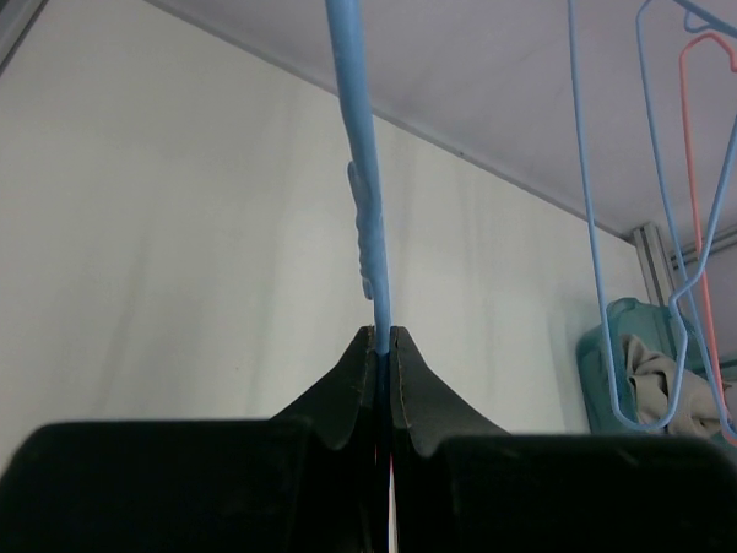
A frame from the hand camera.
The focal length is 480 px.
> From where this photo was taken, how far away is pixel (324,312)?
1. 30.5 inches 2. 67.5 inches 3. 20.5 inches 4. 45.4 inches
3.
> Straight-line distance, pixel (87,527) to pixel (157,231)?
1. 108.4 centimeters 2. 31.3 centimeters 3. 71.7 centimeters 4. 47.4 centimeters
4.
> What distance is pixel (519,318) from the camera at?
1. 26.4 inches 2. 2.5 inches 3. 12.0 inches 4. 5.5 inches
1.
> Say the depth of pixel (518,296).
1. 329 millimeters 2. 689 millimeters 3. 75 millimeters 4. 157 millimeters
2.
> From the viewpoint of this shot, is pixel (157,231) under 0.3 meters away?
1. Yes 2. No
2.
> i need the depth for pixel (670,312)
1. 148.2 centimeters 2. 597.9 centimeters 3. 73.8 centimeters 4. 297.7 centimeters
3.
